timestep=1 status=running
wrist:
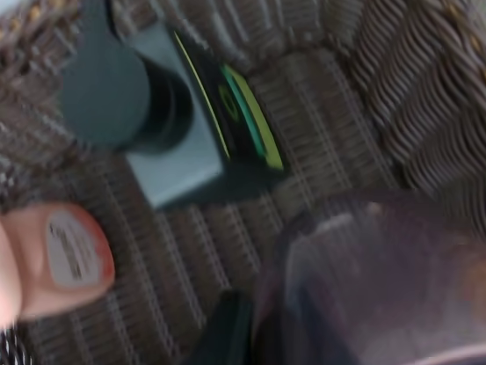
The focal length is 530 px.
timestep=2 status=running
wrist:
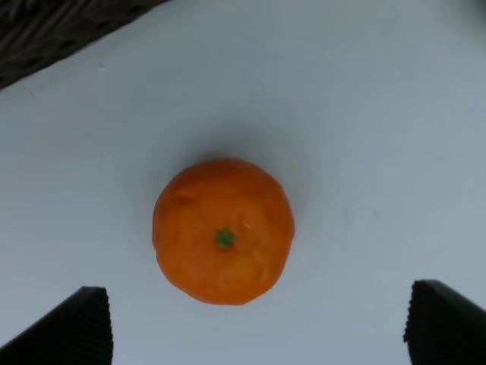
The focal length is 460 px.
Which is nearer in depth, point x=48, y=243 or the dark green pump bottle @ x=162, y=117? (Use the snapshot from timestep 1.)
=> the dark green pump bottle @ x=162, y=117
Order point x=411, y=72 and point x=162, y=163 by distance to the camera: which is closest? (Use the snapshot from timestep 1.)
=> point x=162, y=163
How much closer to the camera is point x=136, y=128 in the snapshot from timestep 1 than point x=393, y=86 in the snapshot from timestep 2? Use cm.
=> 9 centimeters
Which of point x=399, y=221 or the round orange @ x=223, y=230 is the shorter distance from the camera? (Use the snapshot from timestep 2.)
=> the round orange @ x=223, y=230
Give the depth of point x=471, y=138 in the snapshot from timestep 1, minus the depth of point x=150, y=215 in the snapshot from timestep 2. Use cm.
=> -6 centimeters
